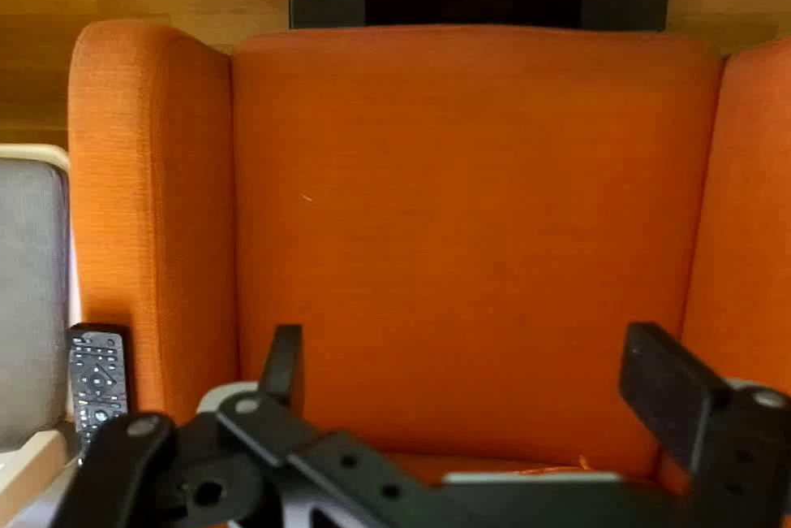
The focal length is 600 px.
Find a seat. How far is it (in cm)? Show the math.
Pixel: (462, 195)
Edges: (238, 213), (689, 259)
Size in the image = √((689 − 238)² + (259 − 213)²) = 453 px
Real size ≈ 54.9 cm
Distance from the camera = focal length × real size / size in the image = 600 × 54.9 / 453 = 72.7 cm
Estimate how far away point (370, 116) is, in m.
0.704
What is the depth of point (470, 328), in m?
0.751
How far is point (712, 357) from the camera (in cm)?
66.8
